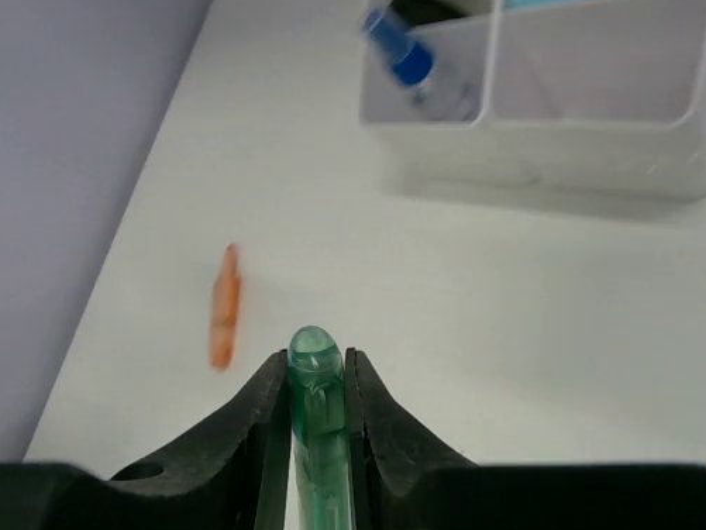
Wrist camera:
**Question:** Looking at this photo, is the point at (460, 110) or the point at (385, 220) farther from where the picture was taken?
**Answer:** point at (385, 220)

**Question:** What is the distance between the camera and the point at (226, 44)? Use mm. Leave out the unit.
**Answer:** 689

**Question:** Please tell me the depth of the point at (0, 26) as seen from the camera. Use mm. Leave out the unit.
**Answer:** 613

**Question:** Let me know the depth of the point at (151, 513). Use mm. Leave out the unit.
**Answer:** 42

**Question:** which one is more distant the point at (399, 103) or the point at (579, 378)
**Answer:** point at (399, 103)

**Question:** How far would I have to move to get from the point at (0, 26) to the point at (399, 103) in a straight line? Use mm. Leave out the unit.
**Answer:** 513

